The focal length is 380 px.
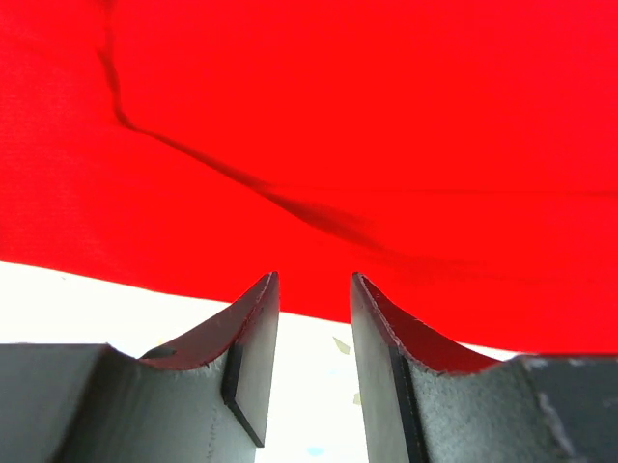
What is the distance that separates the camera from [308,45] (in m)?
0.18

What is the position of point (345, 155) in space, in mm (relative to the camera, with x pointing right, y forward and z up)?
(14, 191, 41)

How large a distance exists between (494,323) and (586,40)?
0.14 metres

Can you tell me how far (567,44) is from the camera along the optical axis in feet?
0.51

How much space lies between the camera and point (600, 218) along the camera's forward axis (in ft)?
0.56

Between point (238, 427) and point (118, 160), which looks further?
point (118, 160)

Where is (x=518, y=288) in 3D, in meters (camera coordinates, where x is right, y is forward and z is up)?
(0.101, 0.189, -0.026)

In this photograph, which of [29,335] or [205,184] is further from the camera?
[29,335]

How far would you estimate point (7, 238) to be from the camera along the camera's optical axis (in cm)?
26.7

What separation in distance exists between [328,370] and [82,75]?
0.739ft

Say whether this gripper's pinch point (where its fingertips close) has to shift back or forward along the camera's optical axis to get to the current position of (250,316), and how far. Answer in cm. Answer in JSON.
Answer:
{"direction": "back", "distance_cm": 5.2}

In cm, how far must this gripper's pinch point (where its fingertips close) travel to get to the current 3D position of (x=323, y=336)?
9.0

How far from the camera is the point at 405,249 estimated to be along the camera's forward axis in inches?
7.83

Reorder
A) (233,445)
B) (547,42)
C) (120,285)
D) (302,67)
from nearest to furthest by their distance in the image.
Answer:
(233,445) → (547,42) → (302,67) → (120,285)

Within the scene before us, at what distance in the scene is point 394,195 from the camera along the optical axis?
19.2 cm

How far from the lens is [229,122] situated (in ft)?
0.66

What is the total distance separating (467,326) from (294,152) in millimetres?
131

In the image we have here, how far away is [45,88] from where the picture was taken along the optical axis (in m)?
0.22

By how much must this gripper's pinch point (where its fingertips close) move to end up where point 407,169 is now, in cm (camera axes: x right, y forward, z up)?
(4.6, 3.7, 5.1)

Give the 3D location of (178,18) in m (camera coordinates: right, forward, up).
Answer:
(-0.070, 0.191, 0.111)

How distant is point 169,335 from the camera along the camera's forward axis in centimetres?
26.0

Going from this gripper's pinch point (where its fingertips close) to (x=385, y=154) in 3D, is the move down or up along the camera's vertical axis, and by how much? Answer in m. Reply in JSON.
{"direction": "up", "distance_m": 0.058}

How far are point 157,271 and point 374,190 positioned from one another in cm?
14.7

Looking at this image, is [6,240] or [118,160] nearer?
[118,160]

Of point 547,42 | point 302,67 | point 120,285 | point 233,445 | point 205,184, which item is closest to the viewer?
point 233,445

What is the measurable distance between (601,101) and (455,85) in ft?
0.20

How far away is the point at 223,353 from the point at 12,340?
33.3cm
